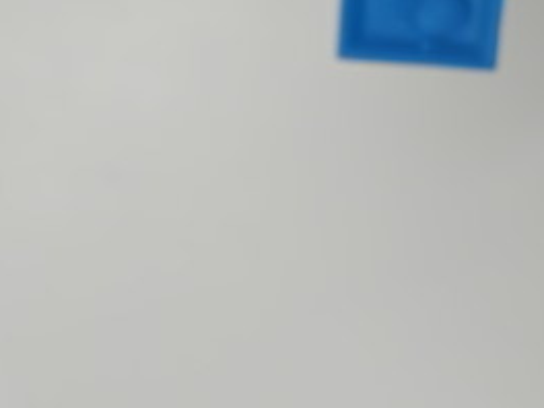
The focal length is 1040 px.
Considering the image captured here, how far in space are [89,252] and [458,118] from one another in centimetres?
18.0

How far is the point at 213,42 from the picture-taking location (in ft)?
1.479

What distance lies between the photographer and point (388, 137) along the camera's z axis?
1.499ft

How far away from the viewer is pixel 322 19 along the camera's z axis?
440mm

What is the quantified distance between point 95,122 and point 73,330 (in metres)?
0.105

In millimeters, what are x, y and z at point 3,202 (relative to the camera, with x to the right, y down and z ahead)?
(-120, -2, 494)

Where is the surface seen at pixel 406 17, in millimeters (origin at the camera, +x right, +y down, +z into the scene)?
(43, -60, 332)

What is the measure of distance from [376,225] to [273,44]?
0.095 metres

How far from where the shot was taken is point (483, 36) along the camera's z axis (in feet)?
1.085

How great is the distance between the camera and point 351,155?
0.463 m

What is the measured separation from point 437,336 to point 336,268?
0.058 m

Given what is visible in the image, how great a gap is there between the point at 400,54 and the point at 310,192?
14.6 cm

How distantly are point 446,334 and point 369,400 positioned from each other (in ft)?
0.166

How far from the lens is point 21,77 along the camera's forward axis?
46.9 cm

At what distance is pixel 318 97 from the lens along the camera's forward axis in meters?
0.454

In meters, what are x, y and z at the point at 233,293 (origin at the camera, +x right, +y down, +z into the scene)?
(-0.017, 0.041, 0.497)

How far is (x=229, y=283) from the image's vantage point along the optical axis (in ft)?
1.626

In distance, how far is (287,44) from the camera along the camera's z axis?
0.447 meters
